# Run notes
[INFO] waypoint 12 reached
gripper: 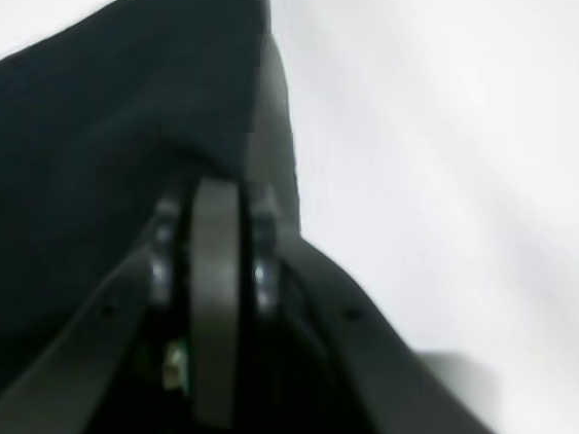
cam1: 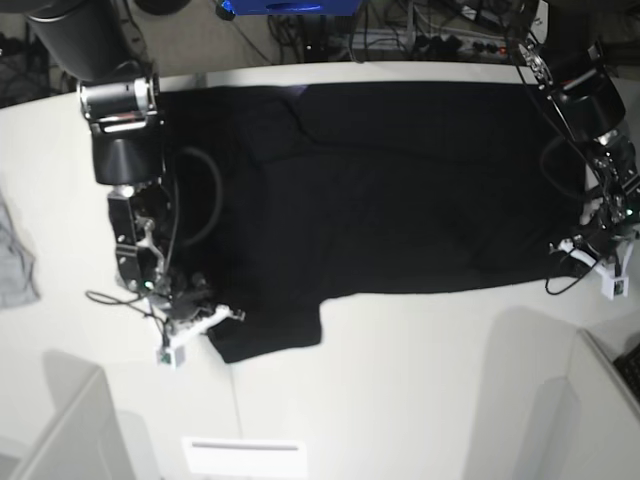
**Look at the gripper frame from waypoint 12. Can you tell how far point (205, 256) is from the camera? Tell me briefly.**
In camera coordinates, point (205, 256) has a depth of 9.4cm.

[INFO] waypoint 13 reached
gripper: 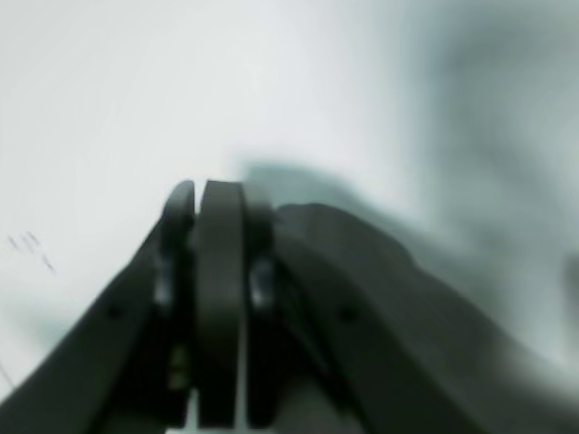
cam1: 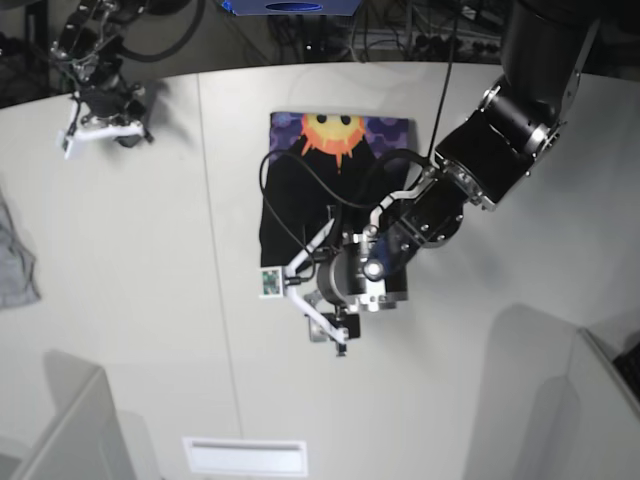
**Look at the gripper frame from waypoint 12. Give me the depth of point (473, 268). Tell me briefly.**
The camera is separated from point (473, 268) by 15.1cm.

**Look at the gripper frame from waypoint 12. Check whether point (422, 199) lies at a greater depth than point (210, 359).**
yes

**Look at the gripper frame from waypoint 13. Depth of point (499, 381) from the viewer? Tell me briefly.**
Point (499, 381) sits 12.1cm from the camera.

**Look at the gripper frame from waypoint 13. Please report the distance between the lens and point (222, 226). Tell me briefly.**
The distance from the camera to point (222, 226) is 9.3cm.

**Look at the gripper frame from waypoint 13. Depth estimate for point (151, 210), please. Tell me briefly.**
The camera sees point (151, 210) at a depth of 13.7cm.

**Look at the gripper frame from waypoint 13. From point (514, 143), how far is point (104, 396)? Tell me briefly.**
Point (514, 143) and point (104, 396) sit about 9.1cm from each other.

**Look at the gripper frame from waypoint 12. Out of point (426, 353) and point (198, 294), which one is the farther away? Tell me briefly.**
Of point (426, 353) and point (198, 294), the more distant from the viewpoint is point (426, 353).

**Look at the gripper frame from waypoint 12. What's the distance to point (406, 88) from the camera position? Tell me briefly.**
The estimated depth of point (406, 88) from the camera is 16.2cm.

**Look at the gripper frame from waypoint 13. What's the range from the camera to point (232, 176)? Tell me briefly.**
Along the camera's viewing axis, point (232, 176) is 13.1cm out.

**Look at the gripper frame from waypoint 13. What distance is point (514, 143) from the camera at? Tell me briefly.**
The estimated depth of point (514, 143) from the camera is 11.7cm.

